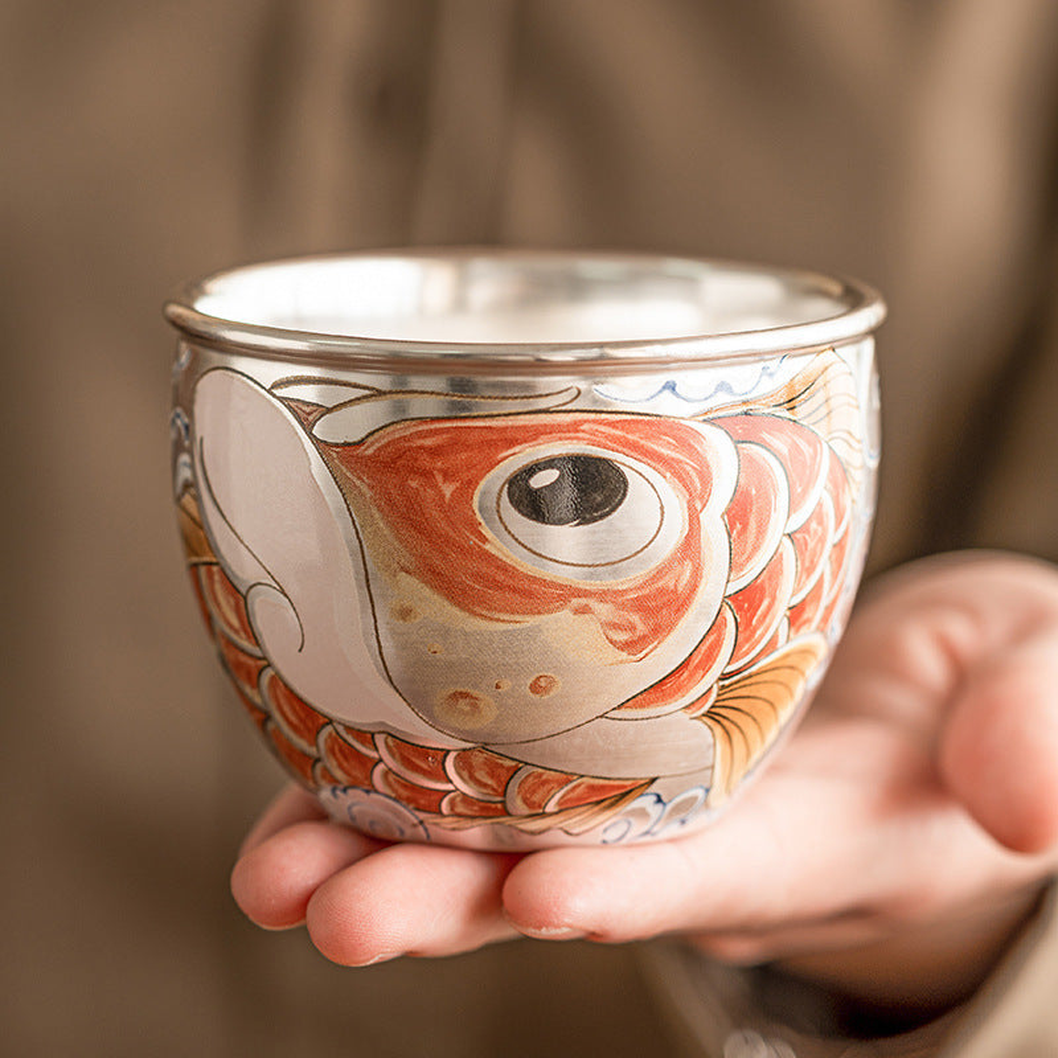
estimated depth of the silver cup rim (metres)	0.191
the silver cup rim long side (metres)	0.080
